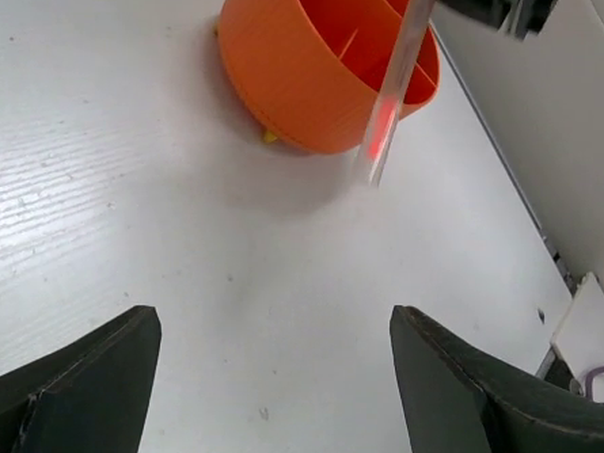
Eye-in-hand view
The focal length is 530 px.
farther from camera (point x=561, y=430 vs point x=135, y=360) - Point x=135, y=360.
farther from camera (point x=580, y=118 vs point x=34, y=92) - Point x=580, y=118.
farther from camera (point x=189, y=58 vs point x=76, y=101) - Point x=189, y=58.
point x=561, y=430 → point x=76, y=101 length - 30.3 centimeters.
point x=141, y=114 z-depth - 32.8 centimeters.
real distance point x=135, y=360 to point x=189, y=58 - 28.9 centimeters.
